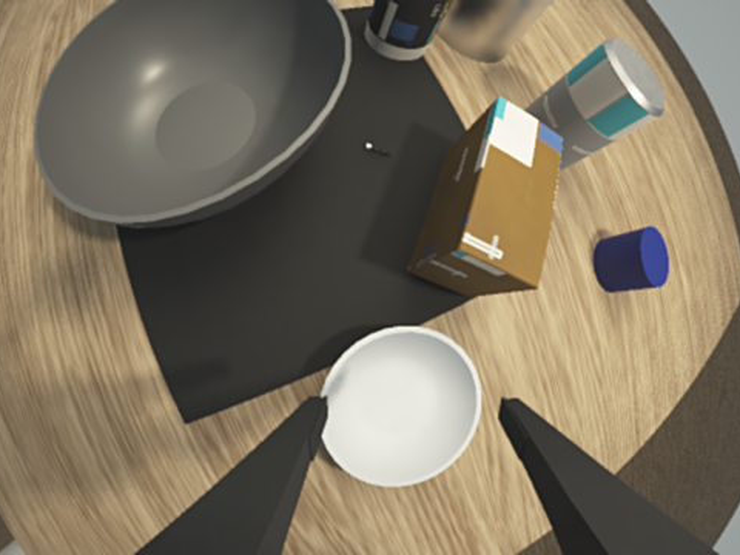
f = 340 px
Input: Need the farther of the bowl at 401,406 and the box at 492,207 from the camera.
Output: The bowl
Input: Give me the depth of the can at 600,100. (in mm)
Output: 167 millimetres
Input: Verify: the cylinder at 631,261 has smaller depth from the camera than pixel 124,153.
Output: No
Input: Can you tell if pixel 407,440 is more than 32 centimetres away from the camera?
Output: No
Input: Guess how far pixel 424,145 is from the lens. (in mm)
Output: 237 millimetres
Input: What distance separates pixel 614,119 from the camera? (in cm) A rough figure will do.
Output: 17 centimetres
